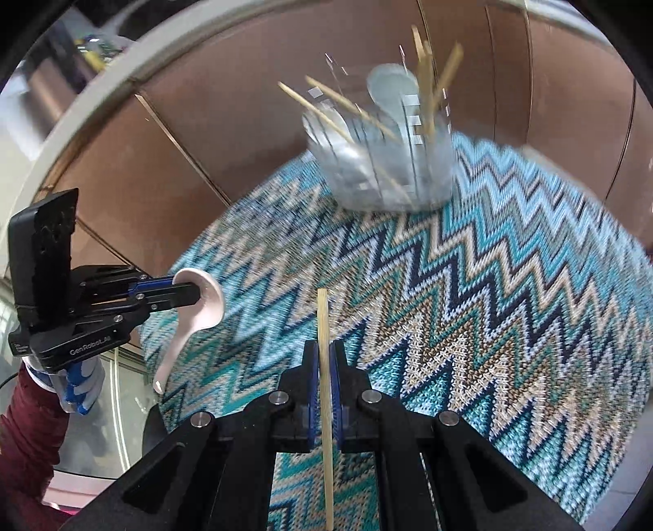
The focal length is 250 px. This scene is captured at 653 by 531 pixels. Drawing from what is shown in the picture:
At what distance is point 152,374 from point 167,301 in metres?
0.194

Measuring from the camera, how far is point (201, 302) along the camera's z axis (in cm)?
18.1

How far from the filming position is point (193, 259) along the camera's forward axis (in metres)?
0.339

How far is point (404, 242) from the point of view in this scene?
0.240 metres

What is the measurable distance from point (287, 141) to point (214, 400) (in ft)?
1.429

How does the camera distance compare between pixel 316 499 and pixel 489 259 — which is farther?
pixel 489 259

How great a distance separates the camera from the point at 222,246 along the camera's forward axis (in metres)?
0.333

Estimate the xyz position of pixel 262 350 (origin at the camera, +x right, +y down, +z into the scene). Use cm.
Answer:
(-5.8, 6.4, 23.2)

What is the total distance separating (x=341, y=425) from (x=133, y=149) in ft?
1.540

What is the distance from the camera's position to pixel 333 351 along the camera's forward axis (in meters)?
0.115

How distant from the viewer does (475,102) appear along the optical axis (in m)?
0.481

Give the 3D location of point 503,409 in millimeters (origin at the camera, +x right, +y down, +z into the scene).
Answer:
(137, 95, 136)

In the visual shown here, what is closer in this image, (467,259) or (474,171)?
(467,259)

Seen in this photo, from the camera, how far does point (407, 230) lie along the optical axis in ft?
0.806

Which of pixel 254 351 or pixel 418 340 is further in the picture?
pixel 254 351

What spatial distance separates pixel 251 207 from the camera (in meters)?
0.356
